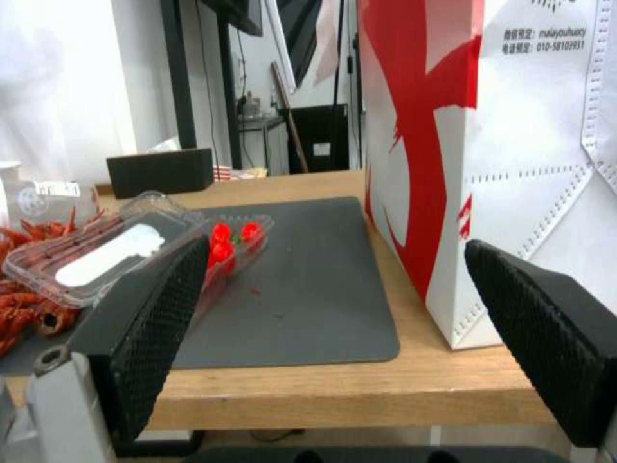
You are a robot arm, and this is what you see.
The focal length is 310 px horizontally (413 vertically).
| the point at (313, 108) observed depth | 274.8 cm. |
| farther-by the point at (344, 131) vs the point at (457, 113) | 250.7 cm. |
| camera proximity the point at (385, 44) vs the point at (464, 414) | The point at (464, 414). |
| nearest pick (the point at (144, 293), the point at (357, 197)) | The point at (144, 293). |
